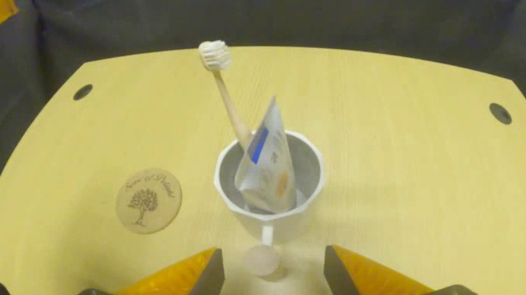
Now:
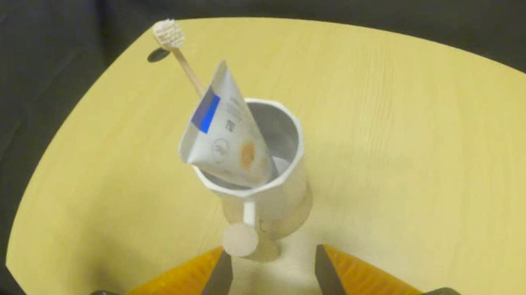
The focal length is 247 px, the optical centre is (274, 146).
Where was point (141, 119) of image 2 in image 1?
[66, 145]
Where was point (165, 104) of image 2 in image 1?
[83, 132]
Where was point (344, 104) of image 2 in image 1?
[212, 114]
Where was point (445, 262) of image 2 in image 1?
[316, 242]
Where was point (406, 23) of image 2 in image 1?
[293, 35]
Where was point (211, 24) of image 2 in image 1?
[124, 60]
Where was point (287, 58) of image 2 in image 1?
[174, 83]
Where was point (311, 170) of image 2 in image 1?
[180, 170]
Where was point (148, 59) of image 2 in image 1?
[74, 97]
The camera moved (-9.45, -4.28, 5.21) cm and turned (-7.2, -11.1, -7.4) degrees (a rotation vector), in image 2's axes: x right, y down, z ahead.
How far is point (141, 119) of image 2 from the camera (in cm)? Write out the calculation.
In image 1: (66, 145)
Lens distortion: too large to triangulate
Depth: about 31.5 cm
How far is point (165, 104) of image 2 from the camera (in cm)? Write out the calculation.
In image 1: (83, 132)
Lens distortion: too large to triangulate
Depth: about 32.2 cm
